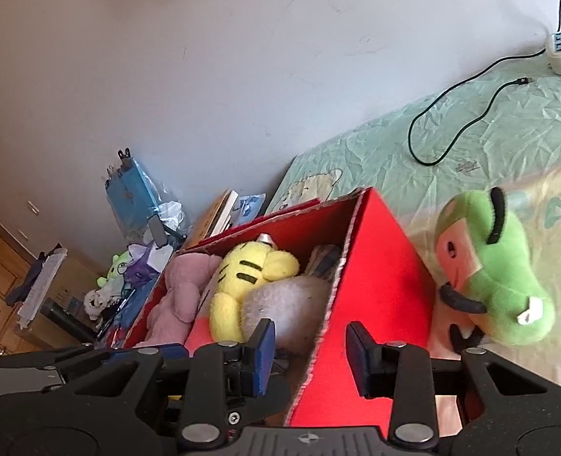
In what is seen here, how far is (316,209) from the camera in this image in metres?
0.296

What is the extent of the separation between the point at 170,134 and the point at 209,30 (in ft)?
1.043

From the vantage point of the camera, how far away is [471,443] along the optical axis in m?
0.048

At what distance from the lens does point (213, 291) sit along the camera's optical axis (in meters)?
0.310

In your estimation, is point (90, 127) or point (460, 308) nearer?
point (460, 308)

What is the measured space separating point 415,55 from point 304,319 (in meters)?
0.517

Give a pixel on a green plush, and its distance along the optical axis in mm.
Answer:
[498, 282], 206 mm

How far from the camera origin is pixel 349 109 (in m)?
0.670

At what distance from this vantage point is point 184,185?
1004mm

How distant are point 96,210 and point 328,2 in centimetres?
114.7

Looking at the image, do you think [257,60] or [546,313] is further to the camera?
[257,60]

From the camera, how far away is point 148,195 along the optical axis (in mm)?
967

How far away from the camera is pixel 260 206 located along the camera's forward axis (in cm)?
79.7

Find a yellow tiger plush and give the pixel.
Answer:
(250, 282)

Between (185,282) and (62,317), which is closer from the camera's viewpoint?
(185,282)

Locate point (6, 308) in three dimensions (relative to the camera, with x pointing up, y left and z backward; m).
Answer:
(-0.532, 1.928, -1.959)

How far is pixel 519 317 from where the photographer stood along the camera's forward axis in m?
0.185

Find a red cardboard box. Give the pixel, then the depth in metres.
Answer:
(371, 282), 0.230 metres

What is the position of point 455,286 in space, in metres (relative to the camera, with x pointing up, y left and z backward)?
(-0.042, -0.127, -0.242)

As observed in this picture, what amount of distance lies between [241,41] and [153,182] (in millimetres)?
532
